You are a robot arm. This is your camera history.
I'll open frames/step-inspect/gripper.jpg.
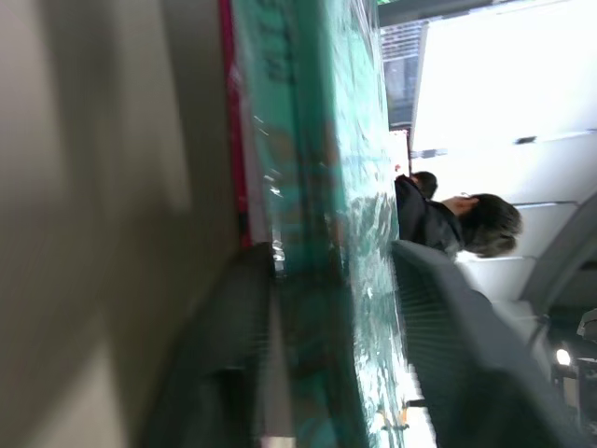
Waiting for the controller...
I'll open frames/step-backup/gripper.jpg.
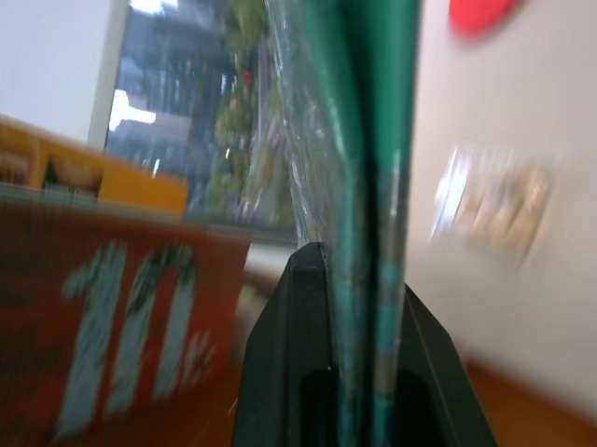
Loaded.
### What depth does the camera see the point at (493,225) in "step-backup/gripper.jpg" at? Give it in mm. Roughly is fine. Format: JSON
{"answer_mm": 367}

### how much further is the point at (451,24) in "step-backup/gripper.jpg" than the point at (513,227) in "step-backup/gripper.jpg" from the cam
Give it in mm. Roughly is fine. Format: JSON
{"answer_mm": 145}

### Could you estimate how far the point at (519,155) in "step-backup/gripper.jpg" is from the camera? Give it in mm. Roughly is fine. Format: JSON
{"answer_mm": 368}

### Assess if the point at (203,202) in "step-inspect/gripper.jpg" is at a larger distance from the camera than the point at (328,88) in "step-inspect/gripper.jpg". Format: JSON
{"answer": true}

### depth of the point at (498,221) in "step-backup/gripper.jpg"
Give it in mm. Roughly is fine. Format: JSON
{"answer_mm": 362}

